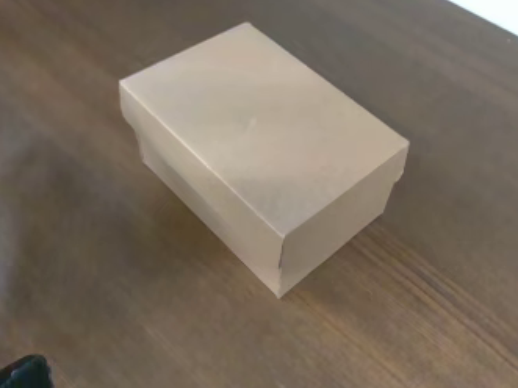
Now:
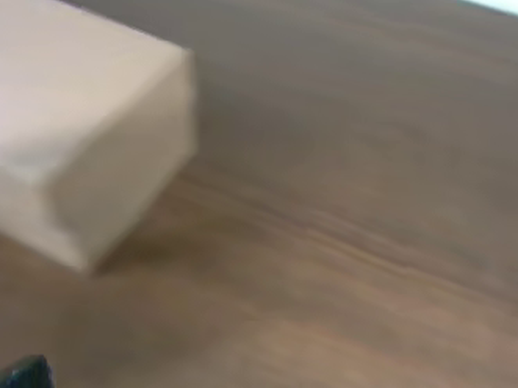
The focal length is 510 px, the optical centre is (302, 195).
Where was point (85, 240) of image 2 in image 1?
[288, 274]
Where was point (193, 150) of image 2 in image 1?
[382, 213]
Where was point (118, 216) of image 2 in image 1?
[315, 260]
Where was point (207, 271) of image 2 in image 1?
[372, 327]
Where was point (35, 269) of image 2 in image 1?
[242, 281]
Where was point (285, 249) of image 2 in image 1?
[441, 329]
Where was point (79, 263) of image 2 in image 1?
[276, 289]
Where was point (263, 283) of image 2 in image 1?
[416, 354]
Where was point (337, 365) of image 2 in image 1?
out of view
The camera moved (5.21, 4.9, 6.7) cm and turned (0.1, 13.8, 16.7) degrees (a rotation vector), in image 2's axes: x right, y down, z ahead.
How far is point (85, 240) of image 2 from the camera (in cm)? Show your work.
In image 1: (288, 274)
Lens distortion: small
Corrected for the turn = (288, 274) rotated by (-0.1, -13.8, -16.7) degrees = (188, 296)
Shift in x = 188 - 85 = 103 px
Pixels from centre = 188 - 302 = -114 px
Depth = (focal length * move right - pixels from centre * move ahead) / shift = (510 * 5.21 - (-114) * 6.7) / 103 = (2657.1 - (-763.8)) / 103 = 3420.9 / 103 = 33.2 cm
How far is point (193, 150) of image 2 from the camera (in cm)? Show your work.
In image 1: (382, 213)
Lens distortion: small
Corrected for the turn = (382, 213) rotated by (-0.1, -13.8, -16.7) degrees = (262, 208)
Shift in x = 262 - 193 = 69 px
Pixels from centre = 262 - 302 = -40 px
Depth = (focal length * move right - pixels from centre * move ahead) / shift = (510 * 5.21 - (-40) * 6.7) / 69 = (2657.1 - (-268)) / 69 = 2925.1 / 69 = 42.4 cm
